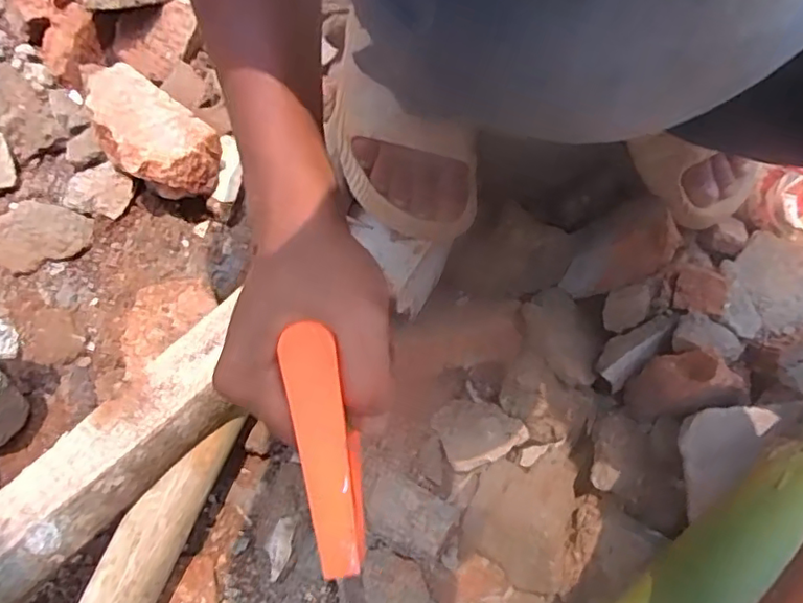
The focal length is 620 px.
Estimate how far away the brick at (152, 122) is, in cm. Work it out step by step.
Edges: (86, 85), (217, 182)
Actual span ≈ 14.7 cm
Span in pixels = √((217 - 86)² + (182 - 85)²) = 163 px
Depth = focal length × actual span / span in pixels = 620 × 14.7 / 163 = 55.9 cm
